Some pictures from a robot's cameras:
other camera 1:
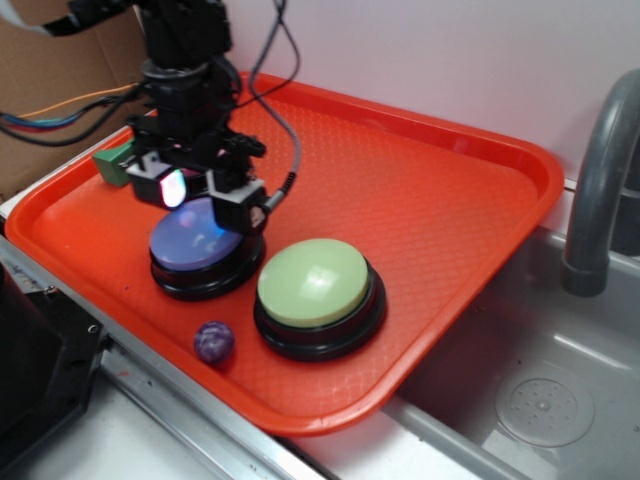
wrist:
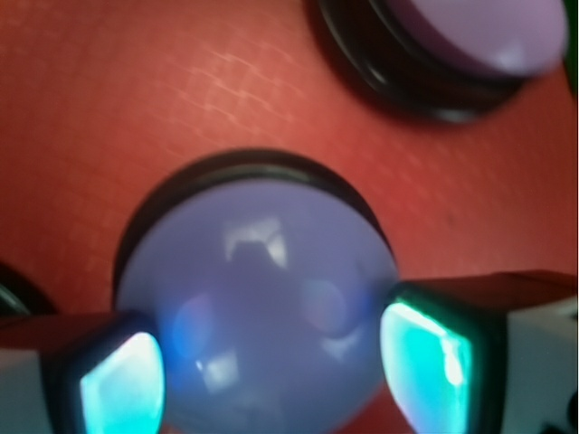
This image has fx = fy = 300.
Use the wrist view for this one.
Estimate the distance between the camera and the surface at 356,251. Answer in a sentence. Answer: The surface at 356,251 lies at roughly 7 centimeters from the camera.
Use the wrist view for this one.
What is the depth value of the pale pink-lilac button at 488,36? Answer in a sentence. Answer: The pale pink-lilac button at 488,36 has a depth from the camera of 7 centimeters.
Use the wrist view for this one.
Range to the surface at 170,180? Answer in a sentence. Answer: The z-distance from the camera to the surface at 170,180 is 9 centimeters.
